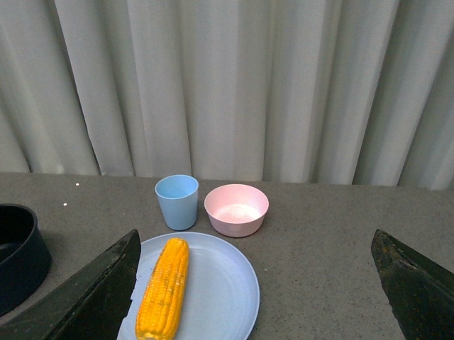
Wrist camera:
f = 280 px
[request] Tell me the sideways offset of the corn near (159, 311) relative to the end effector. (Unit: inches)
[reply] About 3.5 inches to the left.
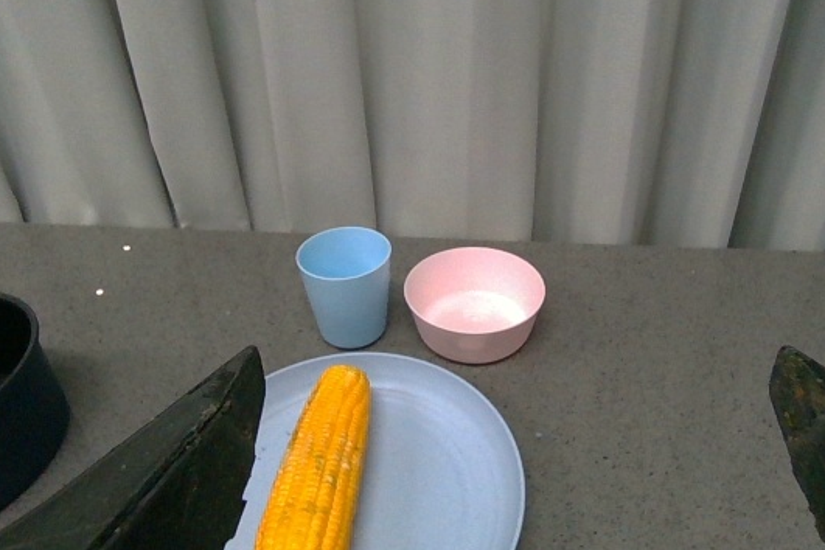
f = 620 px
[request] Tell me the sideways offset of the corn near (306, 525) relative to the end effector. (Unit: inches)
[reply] About 3.5 inches to the left.
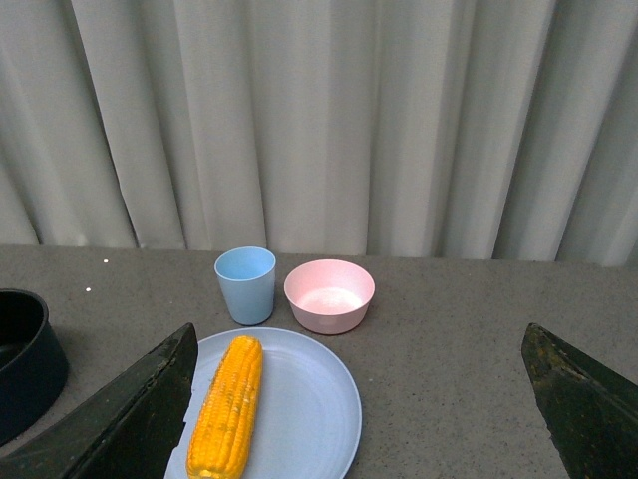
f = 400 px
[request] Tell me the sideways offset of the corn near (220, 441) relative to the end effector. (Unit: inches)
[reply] About 3.6 inches to the left.
